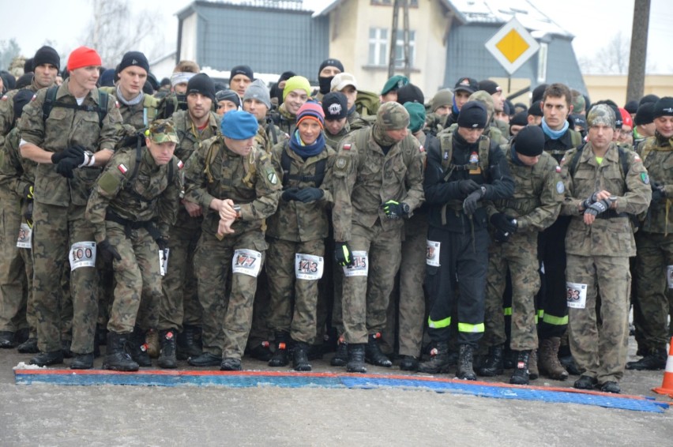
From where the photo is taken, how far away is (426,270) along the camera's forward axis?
16.0 meters

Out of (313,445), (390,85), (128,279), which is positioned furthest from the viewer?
(390,85)

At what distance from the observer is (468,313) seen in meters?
15.2

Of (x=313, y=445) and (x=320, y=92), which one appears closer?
(x=313, y=445)

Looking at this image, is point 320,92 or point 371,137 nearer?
point 371,137

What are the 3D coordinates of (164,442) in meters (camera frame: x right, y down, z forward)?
(-1.09, 1.39, 10.98)

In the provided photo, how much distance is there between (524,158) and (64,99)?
159 inches

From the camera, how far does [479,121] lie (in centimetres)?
1487

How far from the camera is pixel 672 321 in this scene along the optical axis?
16.9 m

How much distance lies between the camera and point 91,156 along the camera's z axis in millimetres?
14040

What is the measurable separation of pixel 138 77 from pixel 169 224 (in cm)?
149

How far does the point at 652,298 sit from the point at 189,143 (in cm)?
491

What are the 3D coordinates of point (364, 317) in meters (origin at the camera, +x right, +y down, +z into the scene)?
(0.25, 0.84, 15.37)

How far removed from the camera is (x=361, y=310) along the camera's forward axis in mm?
15341

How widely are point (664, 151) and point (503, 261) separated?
2162 millimetres

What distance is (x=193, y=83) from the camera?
15.5 metres

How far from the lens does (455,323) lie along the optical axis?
16.4m

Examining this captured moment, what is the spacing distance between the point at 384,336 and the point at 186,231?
2.22 metres

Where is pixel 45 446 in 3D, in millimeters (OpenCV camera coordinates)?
(-1793, 1374, 10681)

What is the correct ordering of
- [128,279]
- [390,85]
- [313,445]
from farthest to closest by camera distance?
[390,85] → [128,279] → [313,445]

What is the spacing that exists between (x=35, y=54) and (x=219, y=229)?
4.25 m

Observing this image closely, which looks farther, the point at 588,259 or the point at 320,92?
the point at 320,92

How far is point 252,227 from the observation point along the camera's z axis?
14.8m
